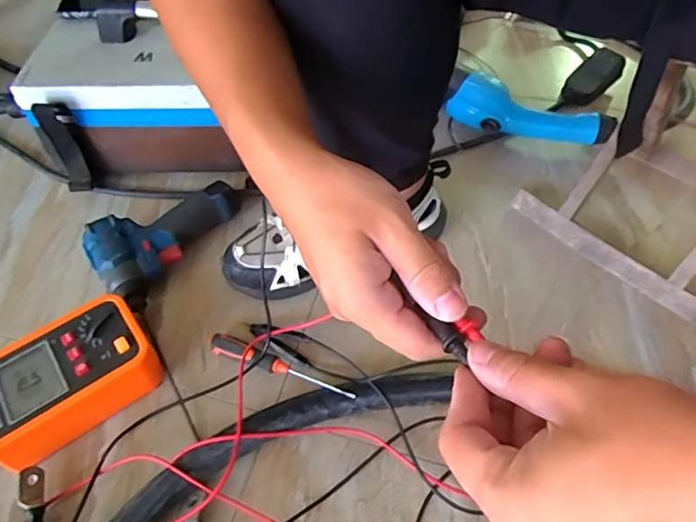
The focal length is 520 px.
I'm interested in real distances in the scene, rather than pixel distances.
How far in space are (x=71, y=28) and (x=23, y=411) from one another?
1.703ft

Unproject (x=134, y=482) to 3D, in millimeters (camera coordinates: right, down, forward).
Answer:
(-206, 212, 502)

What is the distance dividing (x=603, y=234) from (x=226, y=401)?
1.673ft

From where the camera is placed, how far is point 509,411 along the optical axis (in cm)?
25.2

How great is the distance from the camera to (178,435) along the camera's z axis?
523 mm

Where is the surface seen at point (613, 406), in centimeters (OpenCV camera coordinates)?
(9.2, 5.1, 18.8)

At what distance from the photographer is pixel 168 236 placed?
0.624 metres

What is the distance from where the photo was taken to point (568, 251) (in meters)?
0.654

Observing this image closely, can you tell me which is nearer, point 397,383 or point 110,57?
point 397,383

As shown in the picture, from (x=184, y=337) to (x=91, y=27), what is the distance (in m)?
0.461

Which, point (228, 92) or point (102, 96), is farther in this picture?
point (102, 96)

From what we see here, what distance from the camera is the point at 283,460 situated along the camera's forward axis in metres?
0.508

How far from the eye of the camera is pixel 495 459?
201 millimetres

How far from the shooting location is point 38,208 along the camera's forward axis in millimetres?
720

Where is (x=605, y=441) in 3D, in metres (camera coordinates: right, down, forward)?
(0.085, 0.060, 0.179)

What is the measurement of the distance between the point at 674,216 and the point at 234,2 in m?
0.636

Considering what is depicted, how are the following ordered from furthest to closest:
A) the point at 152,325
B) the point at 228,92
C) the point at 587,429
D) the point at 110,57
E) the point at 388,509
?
the point at 110,57 > the point at 152,325 > the point at 388,509 > the point at 228,92 > the point at 587,429

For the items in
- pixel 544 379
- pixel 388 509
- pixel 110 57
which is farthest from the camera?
pixel 110 57

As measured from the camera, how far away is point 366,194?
0.267 m

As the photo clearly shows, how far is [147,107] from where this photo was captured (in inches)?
24.92

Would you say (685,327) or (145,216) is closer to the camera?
(685,327)

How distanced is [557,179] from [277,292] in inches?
16.84

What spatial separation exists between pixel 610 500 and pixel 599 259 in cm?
50.6
